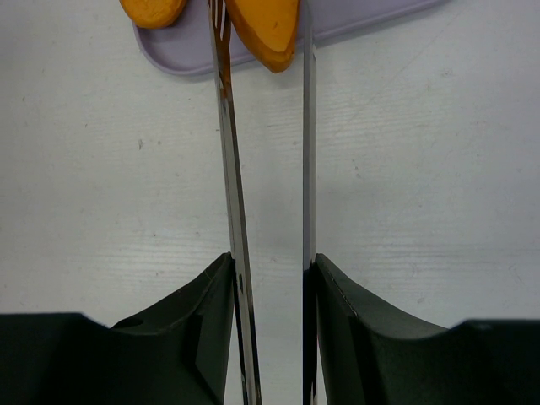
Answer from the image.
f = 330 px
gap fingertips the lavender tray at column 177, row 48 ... 16.5 centimetres
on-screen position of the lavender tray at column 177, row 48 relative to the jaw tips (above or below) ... above
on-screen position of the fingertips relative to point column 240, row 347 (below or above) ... above
